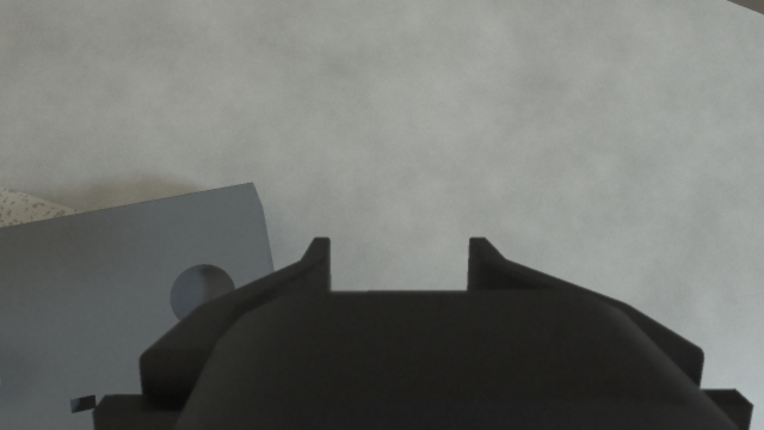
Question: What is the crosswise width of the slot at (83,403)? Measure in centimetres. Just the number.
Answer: 0.5

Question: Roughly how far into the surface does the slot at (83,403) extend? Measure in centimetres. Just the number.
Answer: 1.1

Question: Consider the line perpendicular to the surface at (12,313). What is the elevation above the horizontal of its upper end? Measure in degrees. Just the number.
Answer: 90

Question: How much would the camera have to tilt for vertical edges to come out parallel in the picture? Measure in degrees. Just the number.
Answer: 76

